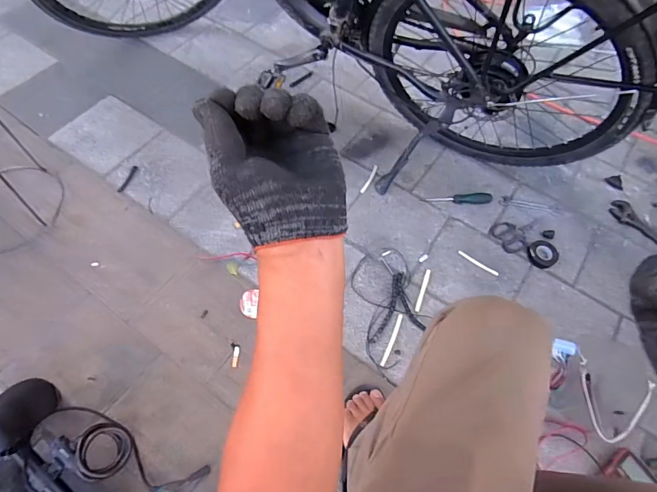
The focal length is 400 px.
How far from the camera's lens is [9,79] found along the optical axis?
129.3cm

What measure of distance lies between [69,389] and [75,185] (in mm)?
567

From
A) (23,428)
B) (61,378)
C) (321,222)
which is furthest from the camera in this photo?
(61,378)

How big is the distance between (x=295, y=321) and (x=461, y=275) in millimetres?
838

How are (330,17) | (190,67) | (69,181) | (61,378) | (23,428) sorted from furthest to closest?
(190,67), (69,181), (330,17), (61,378), (23,428)

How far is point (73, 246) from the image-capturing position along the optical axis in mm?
1040

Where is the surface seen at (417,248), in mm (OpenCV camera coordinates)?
(237, 6, 1079)

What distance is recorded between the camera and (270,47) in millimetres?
1445

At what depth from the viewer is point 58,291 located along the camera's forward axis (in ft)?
3.22

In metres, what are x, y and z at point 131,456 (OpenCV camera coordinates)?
(-0.397, 0.424, 0.815)

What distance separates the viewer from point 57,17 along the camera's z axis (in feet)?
4.08

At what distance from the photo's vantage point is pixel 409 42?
3.293 ft

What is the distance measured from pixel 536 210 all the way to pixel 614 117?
1.090 ft

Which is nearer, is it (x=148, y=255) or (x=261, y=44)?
(x=148, y=255)

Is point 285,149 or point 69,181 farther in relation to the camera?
point 69,181

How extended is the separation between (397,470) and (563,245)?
90.1cm

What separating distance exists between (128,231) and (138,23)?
2.669 feet

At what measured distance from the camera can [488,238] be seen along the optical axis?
111.7 cm

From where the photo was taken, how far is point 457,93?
95.3cm

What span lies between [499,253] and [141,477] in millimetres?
988

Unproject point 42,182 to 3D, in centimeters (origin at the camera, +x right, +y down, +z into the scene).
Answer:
(-79.3, -17.7, 112.1)

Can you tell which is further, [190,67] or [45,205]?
[190,67]

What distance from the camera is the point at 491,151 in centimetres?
118.6
